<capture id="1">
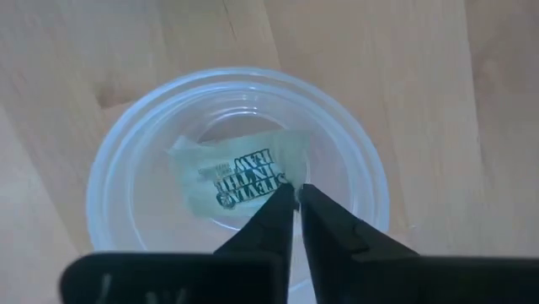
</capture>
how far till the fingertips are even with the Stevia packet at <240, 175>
26 millimetres

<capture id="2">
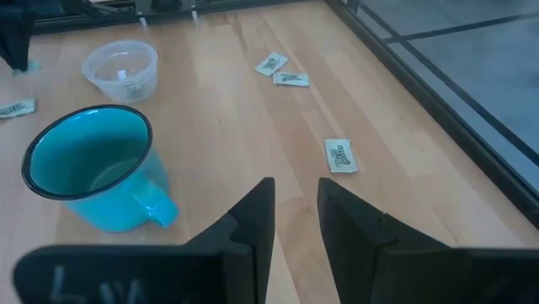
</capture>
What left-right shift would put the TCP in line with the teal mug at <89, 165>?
219 millimetres to the left

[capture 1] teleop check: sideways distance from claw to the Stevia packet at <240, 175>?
25 millimetres to the left

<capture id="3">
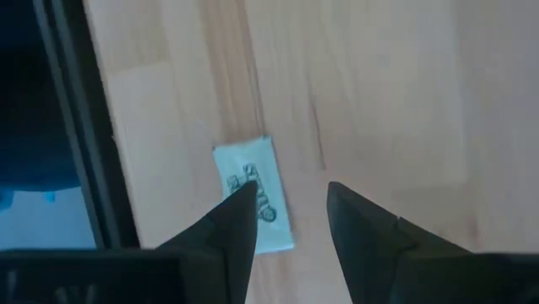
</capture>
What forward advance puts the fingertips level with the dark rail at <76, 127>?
41 millimetres

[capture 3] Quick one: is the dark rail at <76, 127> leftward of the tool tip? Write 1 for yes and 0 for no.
1

